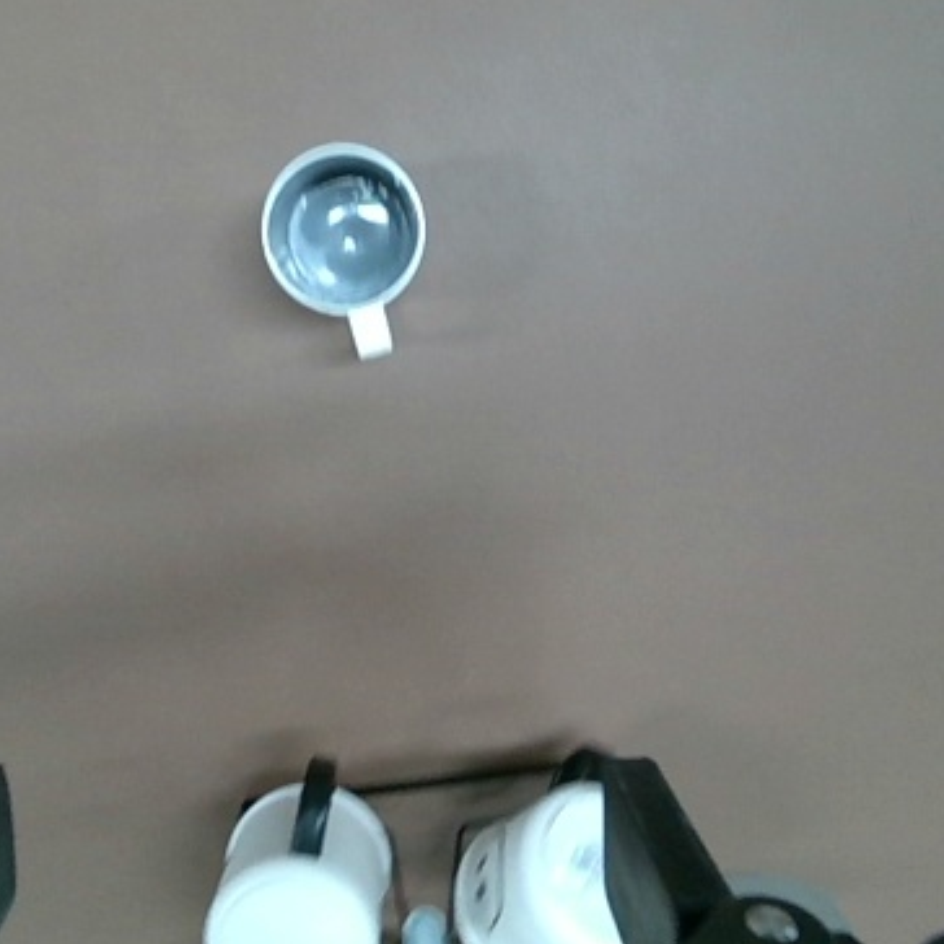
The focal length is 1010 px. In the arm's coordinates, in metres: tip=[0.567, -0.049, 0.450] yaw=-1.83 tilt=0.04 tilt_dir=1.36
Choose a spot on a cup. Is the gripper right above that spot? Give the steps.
Cup: at (291, 942)
Going straight down, the gripper lands at: (378, 424)
Error right in the picture ≈ -0.041 m
Error up in the picture ≈ -0.233 m
Picture right, in the arm's axes = (cos(yaw), sin(yaw)) = (cos(-1.83), sin(-1.83)) = (-0.256, -0.967)
Picture up, in the arm's axes = (-sin(yaw), cos(yaw)) = (0.967, -0.256)
Move = error right · picture right + error up · picture up = -0.041 · (-0.256, -0.967) + (-0.233) · (0.967, -0.256) = (-0.215, 0.099) m
Goal = tip + move = (0.567, -0.049) + (-0.215, 0.099) = (0.352, 0.050) m
Distance to move = √((-0.215)² + 0.099²) = 0.237 m
Lined up (within 0.02 m)? 0.237 ≥ 0.02, so no
